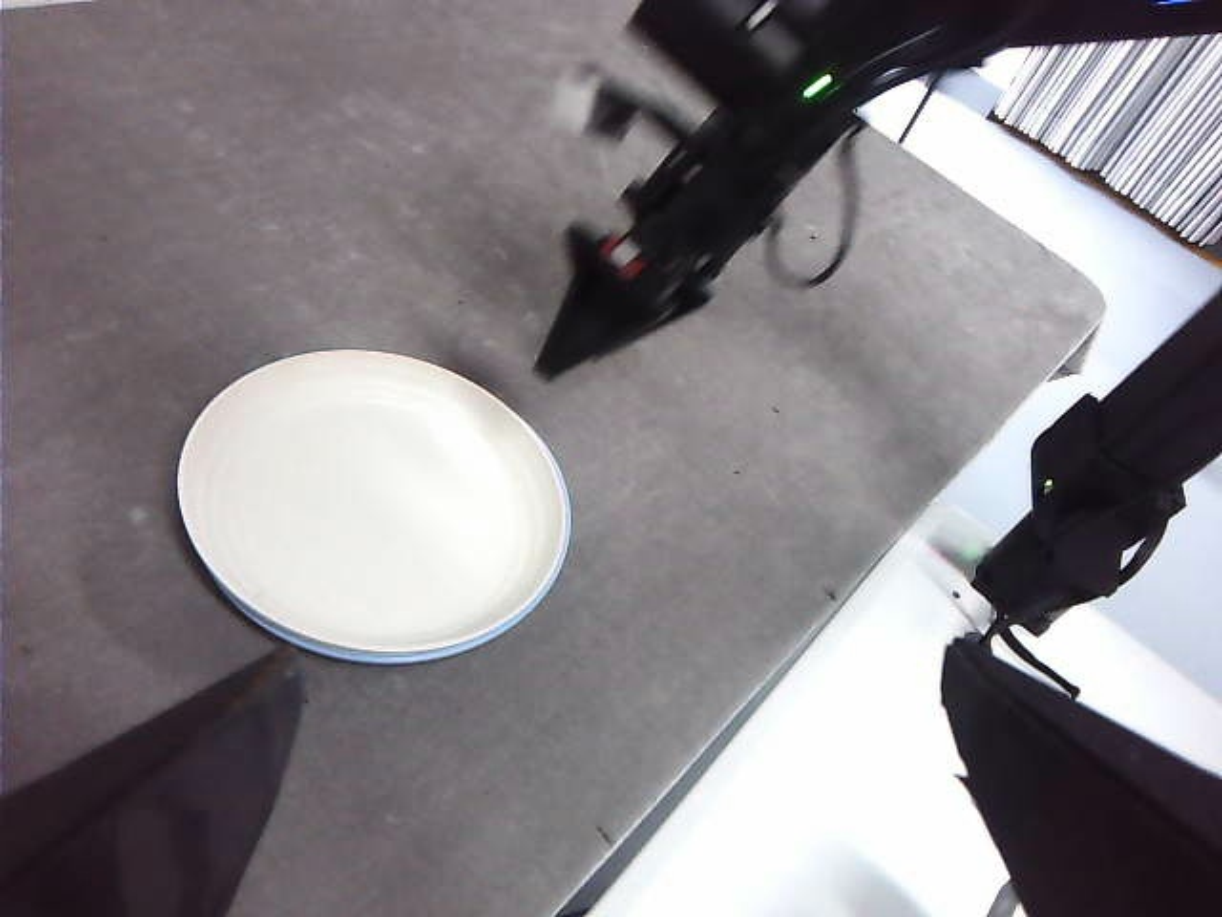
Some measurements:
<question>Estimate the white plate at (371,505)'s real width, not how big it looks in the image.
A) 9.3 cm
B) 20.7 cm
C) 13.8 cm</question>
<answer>B</answer>
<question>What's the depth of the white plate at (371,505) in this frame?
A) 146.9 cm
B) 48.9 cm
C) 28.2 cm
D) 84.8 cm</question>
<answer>B</answer>
